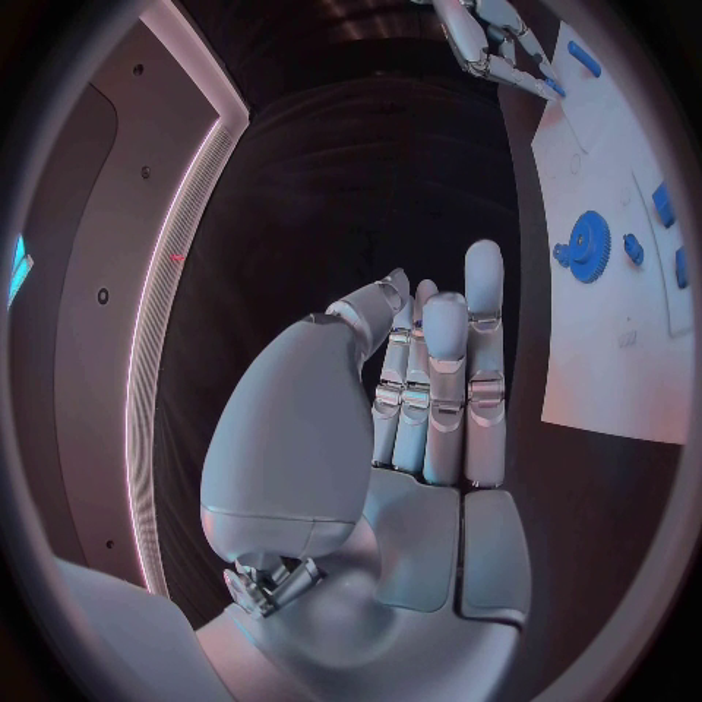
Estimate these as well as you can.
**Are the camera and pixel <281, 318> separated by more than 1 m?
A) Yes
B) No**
B)

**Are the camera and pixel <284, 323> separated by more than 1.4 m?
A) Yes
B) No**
B)

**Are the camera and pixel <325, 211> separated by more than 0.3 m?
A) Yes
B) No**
A)

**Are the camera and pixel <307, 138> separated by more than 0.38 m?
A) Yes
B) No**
A)

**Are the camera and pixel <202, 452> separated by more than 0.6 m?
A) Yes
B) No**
A)

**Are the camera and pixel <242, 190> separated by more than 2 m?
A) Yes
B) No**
B)

